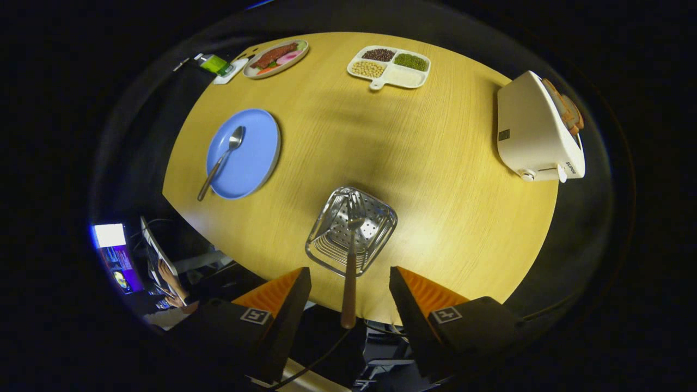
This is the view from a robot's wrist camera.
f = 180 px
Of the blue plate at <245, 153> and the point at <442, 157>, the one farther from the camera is the blue plate at <245, 153>.
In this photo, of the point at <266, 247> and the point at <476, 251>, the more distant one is the point at <266, 247>.
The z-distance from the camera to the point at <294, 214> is 11 inches.
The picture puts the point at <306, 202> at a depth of 11 inches.
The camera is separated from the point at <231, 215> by 13 inches.
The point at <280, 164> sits 12 inches from the camera.
